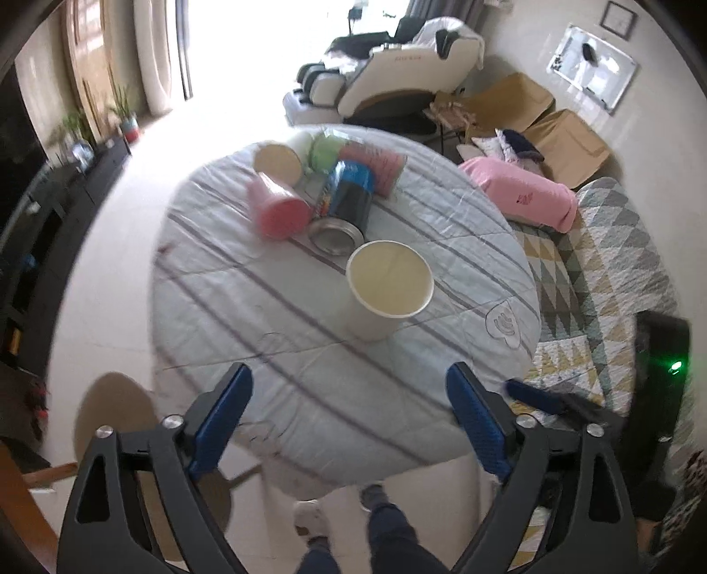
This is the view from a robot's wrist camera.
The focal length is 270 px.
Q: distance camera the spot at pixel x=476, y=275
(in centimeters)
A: 34.2 centimeters
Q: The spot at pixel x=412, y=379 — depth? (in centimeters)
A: 26.3 centimeters
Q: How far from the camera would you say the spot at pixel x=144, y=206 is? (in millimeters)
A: 1150 millimeters
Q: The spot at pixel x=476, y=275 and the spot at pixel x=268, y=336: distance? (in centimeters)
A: 27.5 centimeters
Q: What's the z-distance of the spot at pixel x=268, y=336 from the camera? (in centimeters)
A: 26.0 centimeters
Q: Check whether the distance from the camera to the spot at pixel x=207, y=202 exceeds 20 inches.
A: no
